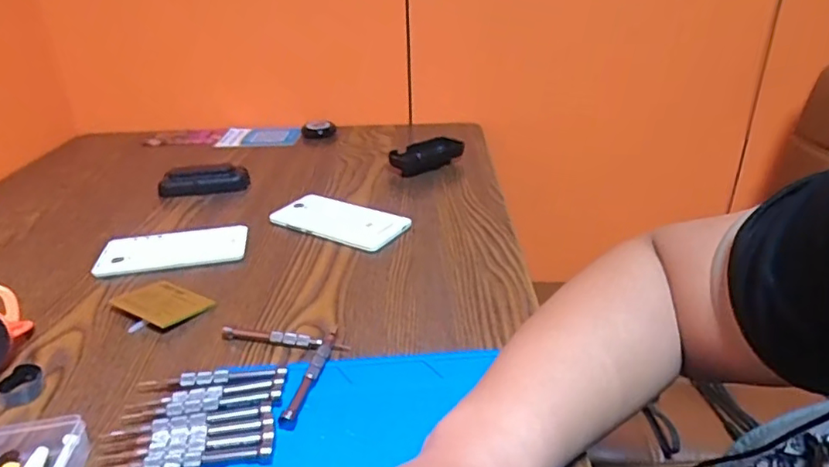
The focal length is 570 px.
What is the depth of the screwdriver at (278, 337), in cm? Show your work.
Edge pixels: (221, 330), (349, 347)
True size parallel to the image plane ~ 10.1 cm
Size in pixels = sqrt((349 - 221)**2 + (347 - 330)**2) = 129 px
Depth = focal length * true size / size in pixels = 570 * 10.1 / 129 = 44.6 cm
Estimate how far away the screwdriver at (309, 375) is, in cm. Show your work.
Edge pixels: (336, 329), (283, 424)
True size parallel to the image plane ~ 7.8 cm
Size in pixels = sqrt((336 - 283)**2 + (424 - 329)**2) = 109 px
Depth = focal length * true size / size in pixels = 570 * 7.8 / 109 = 40.8 cm
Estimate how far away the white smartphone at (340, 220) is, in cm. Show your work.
Edge pixels: (281, 207), (398, 237)
True size parallel to the image plane ~ 13.6 cm
Size in pixels = sqrt((398 - 281)**2 + (237 - 207)**2) = 121 px
Depth = focal length * true size / size in pixels = 570 * 13.6 / 121 = 64.1 cm
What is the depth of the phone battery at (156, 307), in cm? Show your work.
Edge pixels: (109, 301), (215, 303)
True size parallel to the image plane ~ 9.3 cm
Size in pixels = sqrt((215 - 109)**2 + (303 - 301)**2) = 106 px
Depth = focal length * true size / size in pixels = 570 * 9.3 / 106 = 50.0 cm
